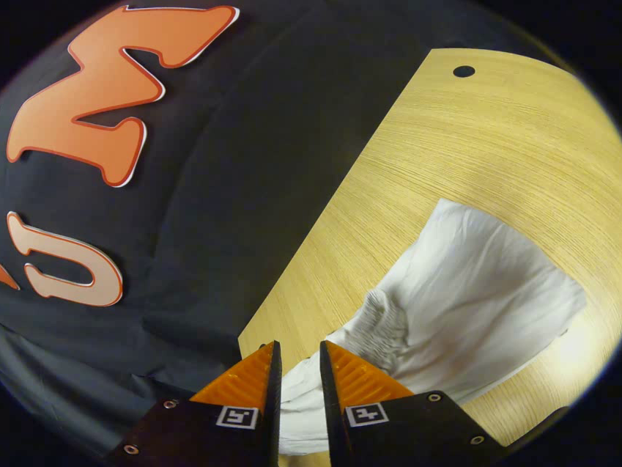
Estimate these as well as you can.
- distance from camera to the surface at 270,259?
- 49.3 cm
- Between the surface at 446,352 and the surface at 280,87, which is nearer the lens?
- The surface at 446,352
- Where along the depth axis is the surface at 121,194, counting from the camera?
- 26.3 cm
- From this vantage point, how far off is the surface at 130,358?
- 50.5 cm
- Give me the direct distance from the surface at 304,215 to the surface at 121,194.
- 33.5 cm
